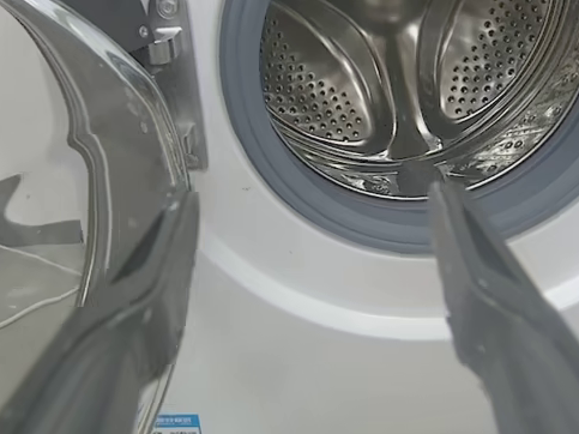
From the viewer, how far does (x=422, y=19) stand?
2.594 ft

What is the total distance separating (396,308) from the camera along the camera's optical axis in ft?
1.808

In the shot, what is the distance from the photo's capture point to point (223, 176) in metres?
0.498

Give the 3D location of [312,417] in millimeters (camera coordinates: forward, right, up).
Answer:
(605, 22, -198)

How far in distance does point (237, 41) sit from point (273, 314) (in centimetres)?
24.3

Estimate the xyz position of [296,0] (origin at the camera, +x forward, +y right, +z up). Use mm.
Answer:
(776, 8, 292)

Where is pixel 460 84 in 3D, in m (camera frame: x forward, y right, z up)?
(0.830, 0.246, 0.191)

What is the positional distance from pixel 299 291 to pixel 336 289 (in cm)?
3.4

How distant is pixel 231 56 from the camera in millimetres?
447

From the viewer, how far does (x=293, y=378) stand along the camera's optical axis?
0.579 meters

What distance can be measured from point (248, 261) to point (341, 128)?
38.4 centimetres

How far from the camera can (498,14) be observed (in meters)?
0.782

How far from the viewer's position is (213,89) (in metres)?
0.461

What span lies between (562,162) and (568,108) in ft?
0.156

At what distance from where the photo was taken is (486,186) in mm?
525

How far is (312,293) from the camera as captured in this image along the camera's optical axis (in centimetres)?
54.9
